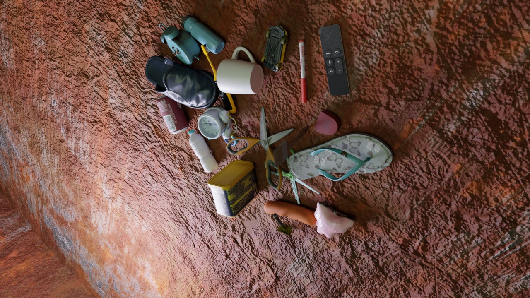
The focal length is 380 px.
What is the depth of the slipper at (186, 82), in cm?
102.9
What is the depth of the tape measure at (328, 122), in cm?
86.4
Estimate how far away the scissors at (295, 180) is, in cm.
100.5
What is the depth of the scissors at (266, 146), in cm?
99.7
